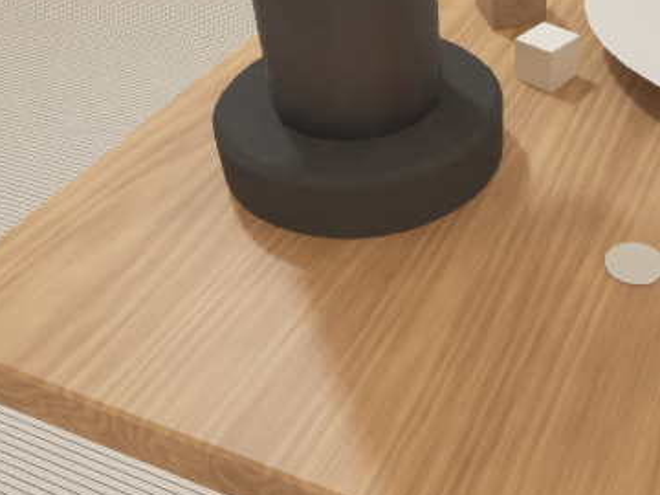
> Camera-to-surface at (532, 286) range, in m? Reply in plain English.
That's 0.355 m.
> Could you check if the surface at (484, 33) is closer to the camera than 0.3 m? Reply YES or NO.
NO
> Seen from the camera, which is farther off, the surface at (237, 32) or the coin at pixel (635, 264)? Reply in plain English.
The surface at (237, 32) is the more distant one.
> Note to self: check how much farther the surface at (466, 85) is from the camera than the surface at (563, 347). (Unit: m) Reply in plain English.
I'd say 0.082 m.
> how far is the coin at pixel (635, 264) from the surface at (532, 286) in real life
(Unit: m) Reply in plain English.
About 0.044 m.
> Distance of the surface at (297, 30) from the lens, in m? Reply in plain English.
It's about 0.358 m away.
> In this picture, how far from the camera is the surface at (424, 88), in m? Reply in plain English.
About 0.386 m.
